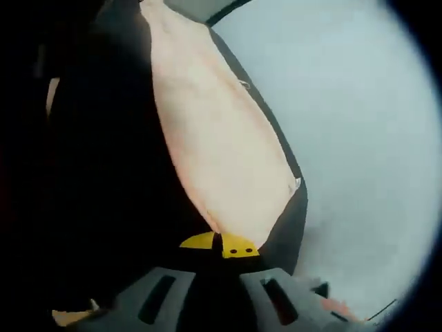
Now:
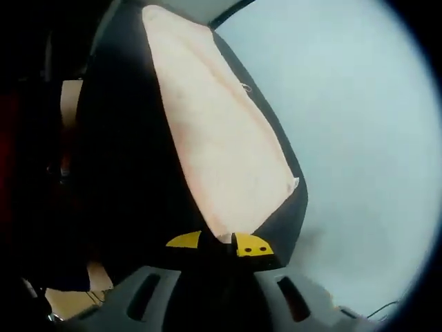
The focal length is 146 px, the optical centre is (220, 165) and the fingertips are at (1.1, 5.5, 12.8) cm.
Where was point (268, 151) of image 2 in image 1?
[268, 151]
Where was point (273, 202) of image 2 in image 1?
[274, 205]
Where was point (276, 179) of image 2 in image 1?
[277, 181]
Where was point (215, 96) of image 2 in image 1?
[213, 93]
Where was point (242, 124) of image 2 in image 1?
[243, 123]
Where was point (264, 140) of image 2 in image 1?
[264, 140]
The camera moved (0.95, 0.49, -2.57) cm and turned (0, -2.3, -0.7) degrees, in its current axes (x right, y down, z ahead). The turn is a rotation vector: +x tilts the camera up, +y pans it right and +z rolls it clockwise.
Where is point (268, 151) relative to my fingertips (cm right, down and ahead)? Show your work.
In image 1: (268, 151)
Lens distortion: small
With the camera's turn undone = (268, 151) rotated by (0, 2.3, 0.7) degrees = (275, 151)
Shift in x = 275 - 268 = 7 px, too small to triangulate
Estimated depth ≈ 33.5 cm
Right of the camera ≈ 11.5 cm
Down from the camera ≈ -3.5 cm
From the fingertips = (right, down, depth) - fingertips = (11.5, -3.5, 33.5) - (1.1, 5.5, 12.8) = (10.4, -9.0, 20.7) cm
Between the fingers? no
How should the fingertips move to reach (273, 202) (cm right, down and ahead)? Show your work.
In image 1: (274, 205)
Lens distortion: too large to triangulate
Estimated depth ≈ 26.2 cm
Right of the camera ≈ 10.2 cm
Down from the camera ≈ 7.1 cm
From the fingertips = (right, down, depth) - fingertips = (10.2, 7.1, 26.2) - (1.1, 5.5, 12.8) = (9.1, 1.6, 13.4) cm
Between the fingers? no
